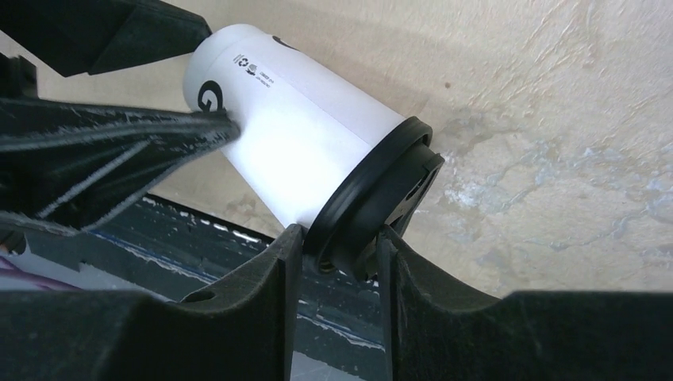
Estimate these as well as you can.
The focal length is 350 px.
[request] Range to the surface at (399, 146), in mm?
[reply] around 131 mm
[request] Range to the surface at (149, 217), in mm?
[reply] around 309 mm
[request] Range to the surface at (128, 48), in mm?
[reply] around 164 mm
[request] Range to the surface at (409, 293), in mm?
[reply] around 79 mm
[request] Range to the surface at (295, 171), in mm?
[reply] around 141 mm
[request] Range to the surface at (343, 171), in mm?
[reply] around 132 mm
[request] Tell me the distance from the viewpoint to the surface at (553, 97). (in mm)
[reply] around 183 mm
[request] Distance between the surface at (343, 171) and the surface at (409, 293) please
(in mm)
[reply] around 63 mm
